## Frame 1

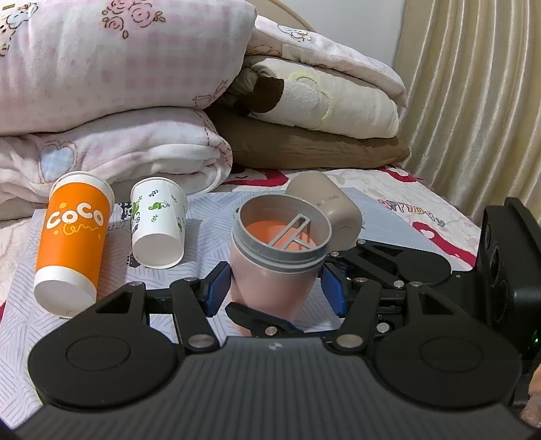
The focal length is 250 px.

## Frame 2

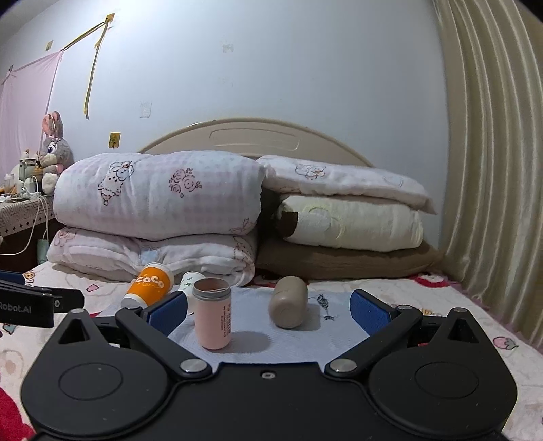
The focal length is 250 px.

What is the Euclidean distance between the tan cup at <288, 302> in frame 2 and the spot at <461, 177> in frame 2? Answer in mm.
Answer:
1166 millimeters
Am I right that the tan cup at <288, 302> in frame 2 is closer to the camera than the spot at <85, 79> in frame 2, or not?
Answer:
yes
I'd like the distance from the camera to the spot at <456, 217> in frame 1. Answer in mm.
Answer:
604 millimeters
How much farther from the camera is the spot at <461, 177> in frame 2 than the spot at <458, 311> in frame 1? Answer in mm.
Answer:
915 millimeters
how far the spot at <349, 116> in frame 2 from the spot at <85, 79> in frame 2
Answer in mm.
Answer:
1589 millimeters
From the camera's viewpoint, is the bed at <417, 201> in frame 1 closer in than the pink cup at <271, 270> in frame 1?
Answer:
no
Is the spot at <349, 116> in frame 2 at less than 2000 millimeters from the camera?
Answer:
yes
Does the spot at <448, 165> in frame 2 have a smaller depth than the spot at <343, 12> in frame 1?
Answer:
no
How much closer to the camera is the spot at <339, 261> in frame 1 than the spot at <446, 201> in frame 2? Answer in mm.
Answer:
973 millimeters
